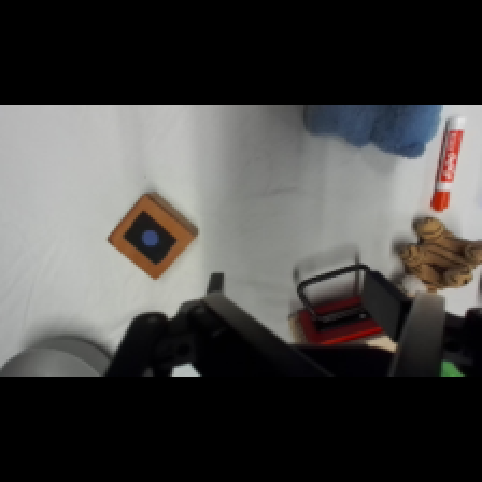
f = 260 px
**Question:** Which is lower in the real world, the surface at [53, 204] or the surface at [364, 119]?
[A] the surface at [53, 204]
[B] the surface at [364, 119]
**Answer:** [A]

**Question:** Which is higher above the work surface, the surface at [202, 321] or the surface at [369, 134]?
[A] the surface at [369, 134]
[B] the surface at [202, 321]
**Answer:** [B]

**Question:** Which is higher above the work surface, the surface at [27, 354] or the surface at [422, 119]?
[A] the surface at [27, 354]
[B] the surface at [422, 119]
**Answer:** [B]

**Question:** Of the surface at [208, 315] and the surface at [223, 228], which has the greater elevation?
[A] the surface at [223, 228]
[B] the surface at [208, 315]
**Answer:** [B]

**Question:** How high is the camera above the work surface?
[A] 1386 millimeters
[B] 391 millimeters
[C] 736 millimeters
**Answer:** [B]

